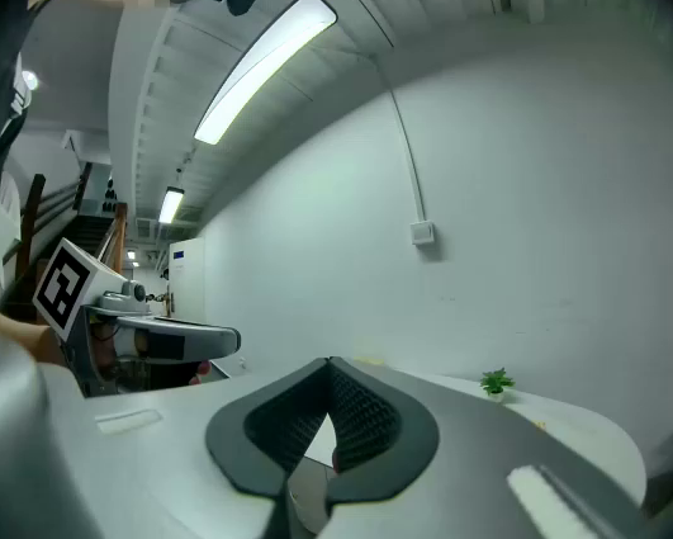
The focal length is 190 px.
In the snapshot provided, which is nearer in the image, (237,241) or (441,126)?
(441,126)

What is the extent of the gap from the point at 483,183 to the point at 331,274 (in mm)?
823

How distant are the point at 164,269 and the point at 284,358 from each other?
431.2cm

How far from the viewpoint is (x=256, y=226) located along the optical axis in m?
1.555

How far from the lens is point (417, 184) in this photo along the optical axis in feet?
2.457

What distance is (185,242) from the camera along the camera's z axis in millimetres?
2727

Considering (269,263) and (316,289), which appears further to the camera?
(269,263)

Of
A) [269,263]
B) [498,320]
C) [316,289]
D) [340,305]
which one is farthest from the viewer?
[269,263]

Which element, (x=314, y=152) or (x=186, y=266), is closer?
(x=314, y=152)

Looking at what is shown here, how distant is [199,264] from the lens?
8.642 feet

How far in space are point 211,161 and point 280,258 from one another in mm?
1583

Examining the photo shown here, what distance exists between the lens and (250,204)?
1.654 m

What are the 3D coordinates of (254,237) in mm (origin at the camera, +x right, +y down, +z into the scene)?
(-718, -278, 1576)

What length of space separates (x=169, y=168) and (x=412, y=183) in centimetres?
258.9

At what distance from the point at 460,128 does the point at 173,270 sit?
13.436 feet

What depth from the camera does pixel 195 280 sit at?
264.2 cm

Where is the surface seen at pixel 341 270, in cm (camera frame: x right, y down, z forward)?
(2.7, 0.6, 100.1)

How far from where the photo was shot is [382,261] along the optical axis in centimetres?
86.0

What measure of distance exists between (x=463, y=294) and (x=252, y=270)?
5.013 feet

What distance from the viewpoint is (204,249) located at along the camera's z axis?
260.0 cm

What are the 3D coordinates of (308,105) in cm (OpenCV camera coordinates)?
(-21.2, -126.9, 120.6)

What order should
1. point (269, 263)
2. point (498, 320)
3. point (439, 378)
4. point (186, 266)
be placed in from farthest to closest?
1. point (186, 266)
2. point (269, 263)
3. point (439, 378)
4. point (498, 320)

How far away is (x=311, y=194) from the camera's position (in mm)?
1148
